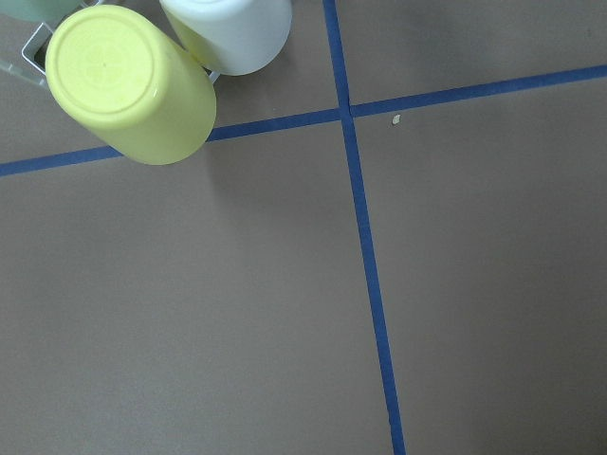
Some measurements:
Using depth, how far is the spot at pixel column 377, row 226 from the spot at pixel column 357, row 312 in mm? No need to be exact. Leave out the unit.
74
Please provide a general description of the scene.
Several pastel-coloured, cup-like objects are grouped near the upper left, alongside parts of what appears to be a wire rack. They are seen against a flat grey surface divided by straight crossing lines. Most of the remaining surface is empty.
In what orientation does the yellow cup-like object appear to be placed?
It appears to be upside down, with its base facing the camera.
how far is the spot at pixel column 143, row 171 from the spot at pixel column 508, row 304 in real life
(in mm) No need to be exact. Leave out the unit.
321
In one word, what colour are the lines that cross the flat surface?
Blue
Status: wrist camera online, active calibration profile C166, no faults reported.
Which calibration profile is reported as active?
Profile C166
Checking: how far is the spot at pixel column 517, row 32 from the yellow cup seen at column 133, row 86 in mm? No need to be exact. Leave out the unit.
309
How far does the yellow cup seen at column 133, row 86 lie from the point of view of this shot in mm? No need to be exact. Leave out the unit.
199
